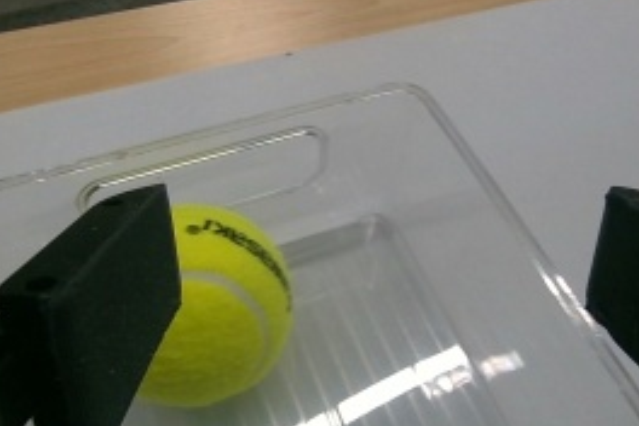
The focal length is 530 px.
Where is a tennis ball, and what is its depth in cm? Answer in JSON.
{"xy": [214, 303], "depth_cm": 14.9}
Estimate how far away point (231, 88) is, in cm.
28.9
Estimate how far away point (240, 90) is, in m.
0.29
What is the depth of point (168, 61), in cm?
33.2
